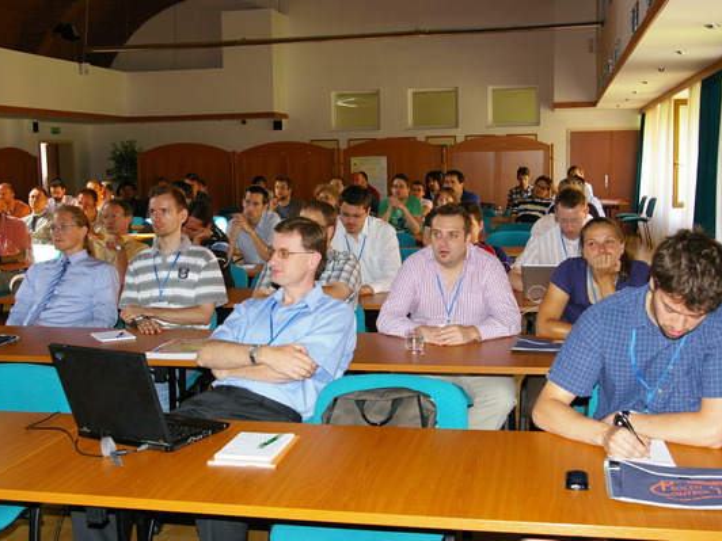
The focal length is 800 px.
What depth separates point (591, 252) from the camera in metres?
3.95

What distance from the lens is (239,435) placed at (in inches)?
99.1

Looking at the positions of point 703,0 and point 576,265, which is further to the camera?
point 703,0

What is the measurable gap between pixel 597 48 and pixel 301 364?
1447cm

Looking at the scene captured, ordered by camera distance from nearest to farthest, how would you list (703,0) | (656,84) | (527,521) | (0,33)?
1. (527,521)
2. (703,0)
3. (656,84)
4. (0,33)

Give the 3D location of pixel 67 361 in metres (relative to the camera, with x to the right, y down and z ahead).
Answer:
(-0.89, 0.28, 2.41)

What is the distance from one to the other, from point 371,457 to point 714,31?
276 inches

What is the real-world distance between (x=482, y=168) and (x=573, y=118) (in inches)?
86.3

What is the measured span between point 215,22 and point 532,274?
15.3 meters

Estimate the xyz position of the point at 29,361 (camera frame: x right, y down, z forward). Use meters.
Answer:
(-1.57, 0.43, 3.75)

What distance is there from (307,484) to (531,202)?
864 centimetres

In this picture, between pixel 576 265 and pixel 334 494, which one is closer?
pixel 334 494

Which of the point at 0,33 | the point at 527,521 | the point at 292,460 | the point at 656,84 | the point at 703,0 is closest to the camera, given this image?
the point at 527,521

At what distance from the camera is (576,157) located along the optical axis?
55.8ft

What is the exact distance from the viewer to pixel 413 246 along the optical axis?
835 centimetres

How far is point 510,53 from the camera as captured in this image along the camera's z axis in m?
17.0

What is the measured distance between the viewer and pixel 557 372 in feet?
8.59

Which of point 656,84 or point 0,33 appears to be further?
point 0,33

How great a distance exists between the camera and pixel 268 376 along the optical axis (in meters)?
3.05

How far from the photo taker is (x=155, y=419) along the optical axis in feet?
7.74

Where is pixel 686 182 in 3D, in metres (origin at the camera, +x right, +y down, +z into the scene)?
(5.17, -1.40, 12.79)

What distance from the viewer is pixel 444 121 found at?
1744 cm

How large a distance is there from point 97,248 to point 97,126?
1305 centimetres
